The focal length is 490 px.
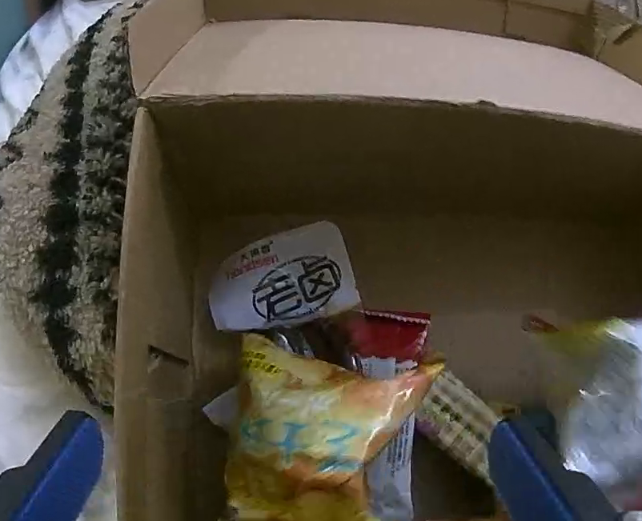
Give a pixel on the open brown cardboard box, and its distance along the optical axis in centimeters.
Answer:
[451,217], 26.5 centimeters

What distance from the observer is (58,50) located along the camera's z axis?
0.51m

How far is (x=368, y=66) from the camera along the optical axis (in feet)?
0.64

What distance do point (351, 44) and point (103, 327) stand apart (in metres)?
0.18

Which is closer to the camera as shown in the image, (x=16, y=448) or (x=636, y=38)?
(x=16, y=448)

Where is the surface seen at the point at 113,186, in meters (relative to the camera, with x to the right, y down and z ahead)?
(-0.099, -0.036, 0.220)

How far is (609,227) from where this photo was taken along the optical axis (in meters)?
0.27

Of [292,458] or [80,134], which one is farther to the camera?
[80,134]

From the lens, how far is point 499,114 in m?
0.17

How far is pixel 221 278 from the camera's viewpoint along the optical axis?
0.24m

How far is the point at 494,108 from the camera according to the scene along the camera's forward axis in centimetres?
16.8

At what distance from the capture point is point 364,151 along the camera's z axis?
7.80 inches

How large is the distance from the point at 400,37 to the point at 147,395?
0.719ft

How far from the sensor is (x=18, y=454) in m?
0.22

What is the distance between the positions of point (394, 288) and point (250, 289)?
7.3 centimetres

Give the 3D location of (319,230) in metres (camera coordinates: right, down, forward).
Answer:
(-0.001, -0.015, 0.241)

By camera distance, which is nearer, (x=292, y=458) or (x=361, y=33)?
(x=292, y=458)

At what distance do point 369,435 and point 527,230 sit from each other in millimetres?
163
